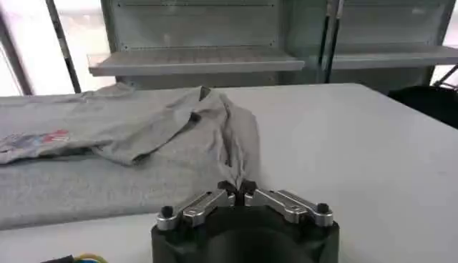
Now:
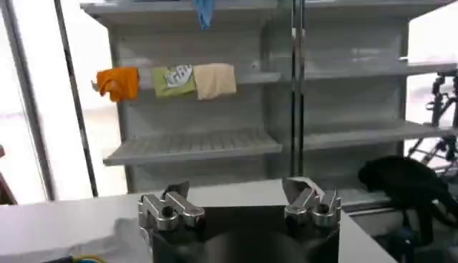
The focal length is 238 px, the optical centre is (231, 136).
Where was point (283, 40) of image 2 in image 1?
out of view
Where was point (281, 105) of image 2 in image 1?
[309, 10]
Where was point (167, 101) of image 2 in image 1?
[165, 2]
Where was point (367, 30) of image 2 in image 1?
out of view
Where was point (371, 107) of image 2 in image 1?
[406, 28]
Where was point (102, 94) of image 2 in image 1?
out of view
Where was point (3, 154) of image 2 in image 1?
out of view
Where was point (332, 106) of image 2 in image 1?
[361, 24]
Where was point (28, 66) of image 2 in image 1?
out of view
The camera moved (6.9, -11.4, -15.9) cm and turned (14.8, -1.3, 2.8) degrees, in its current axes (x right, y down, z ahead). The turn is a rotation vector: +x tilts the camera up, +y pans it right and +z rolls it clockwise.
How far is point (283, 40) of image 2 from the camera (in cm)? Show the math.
In image 1: out of view, so can't triangulate
Depth by eye ≈ 113.0 cm
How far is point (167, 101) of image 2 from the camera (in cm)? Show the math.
In image 1: (165, 2)
Lens distortion: small
Without the rotation = (165, 2) rotated by (-14.8, 1.3, -2.8) degrees = (173, 77)
Disparity in y = 77 - 101 = -24 px
Pixels from centre = 77 - 136 = -59 px
Depth = (focal length * move down - pixels from centre * move ahead) / disparity = (238 * (-11.4) - (-59) * (-15.9)) / (-24) = (-2713.2 - 938.1) / (-24) = -3651.3 / (-24) = 152.1 cm
